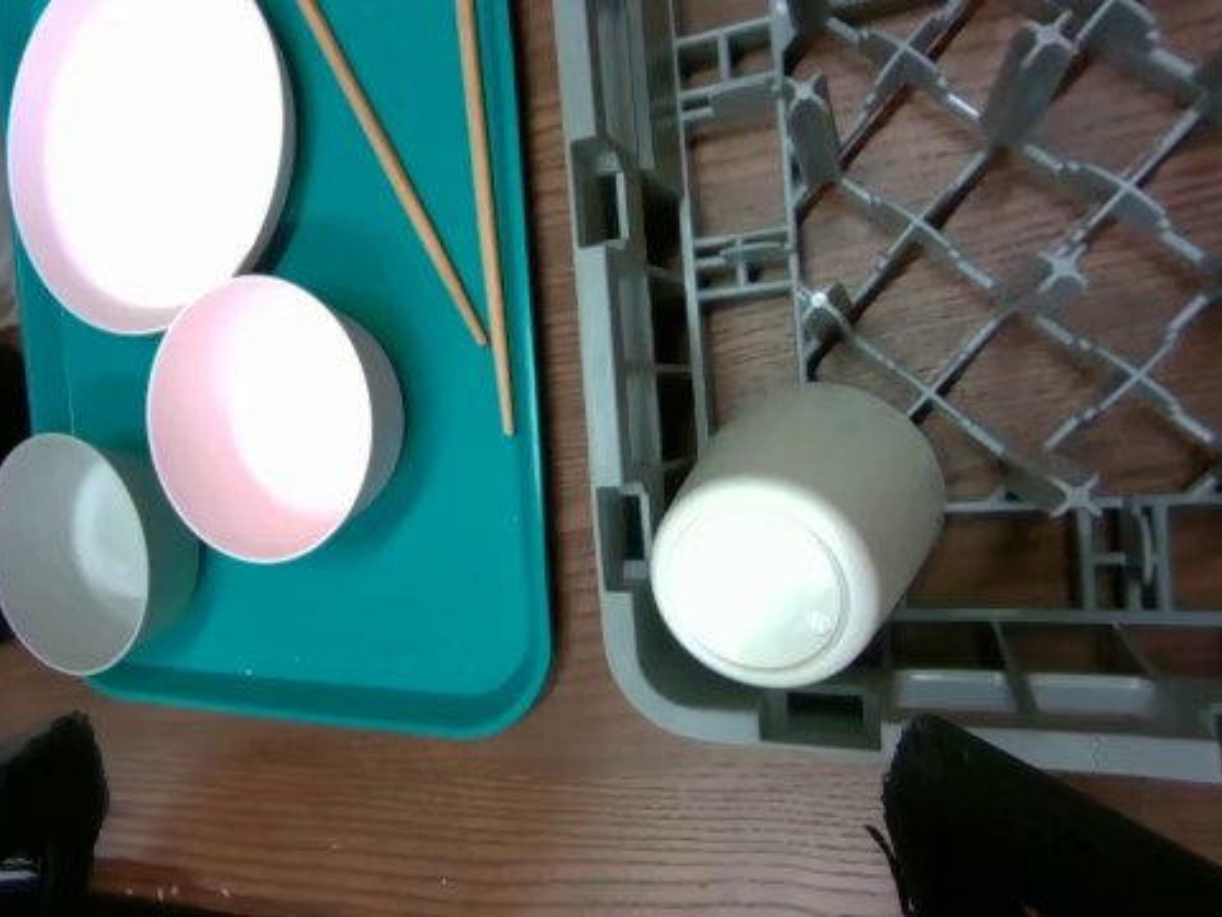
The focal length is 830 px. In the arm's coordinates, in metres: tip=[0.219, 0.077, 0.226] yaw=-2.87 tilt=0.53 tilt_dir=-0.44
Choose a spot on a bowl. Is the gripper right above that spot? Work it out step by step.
Bowl: at (276, 398)
Where the gripper would land: (694, 556)
Gap right in the picture ≈ -0.214 m
Gap up in the picture ≈ 0.034 m
Picture right, in the arm's axes = (cos(yaw), sin(yaw)) = (cos(-2.87), sin(-2.87)) = (-0.963, -0.268)
Picture up, in the arm's axes = (-sin(yaw), cos(yaw)) = (0.268, -0.963)
Move = gap right × picture right + gap up × picture up = -0.214 × (-0.963, -0.268) + 0.034 × (0.268, -0.963) = (0.215, 0.025) m
Goal = tip + move = (0.219, 0.077) + (0.215, 0.025) = (0.434, 0.102) m
Length of the move = √(0.215² + 0.025²) = 0.216 m
Lined up (within 0.02 m)? 0.216 ≥ 0.02, so no
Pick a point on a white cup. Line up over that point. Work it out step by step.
White cup: at (800, 520)
Where the gripper would land: (694, 556)
Gap right in the picture ≈ 0.025 m
Gap up in the picture ≈ 0.011 m
Picture right, in the arm's axes = (cos(yaw), sin(yaw)) = (cos(-2.87), sin(-2.87)) = (-0.963, -0.268)
Picture up, in the arm's axes = (-sin(yaw), cos(yaw)) = (0.268, -0.963)
Move = gap right × picture right + gap up × picture up = 0.025 × (-0.963, -0.268) + 0.011 × (0.268, -0.963) = (-0.021, -0.017) m
Goal = tip + move = (0.219, 0.077) + (-0.021, -0.017) = (0.198, 0.060) m
Length of the move = √((-0.021)² + (-0.017)²) = 0.027 m
Lined up before the move (within 0.02 m)? 0.027 ≥ 0.02, so no
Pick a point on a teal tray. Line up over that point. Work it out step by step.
Teal tray: at (383, 635)
Where the gripper would land: (694, 556)
Gap right in the picture ≈ -0.162 m
Gap up in the picture ≈ -0.075 m
Picture right, in the arm's axes = (cos(yaw), sin(yaw)) = (cos(-2.87), sin(-2.87)) = (-0.963, -0.268)
Picture up, in the arm's axes = (-sin(yaw), cos(yaw)) = (0.268, -0.963)
Move = gap right × picture right + gap up × picture up = -0.162 × (-0.963, -0.268) + (-0.075) × (0.268, -0.963) = (0.136, 0.116) m
Goal = tip + move = (0.219, 0.077) + (0.136, 0.116) = (0.355, 0.193) m
Length of the move = √(0.136² + 0.116²) = 0.179 m
Lined up before the move (within 0.02 m)? 0.179 ≥ 0.02, so no
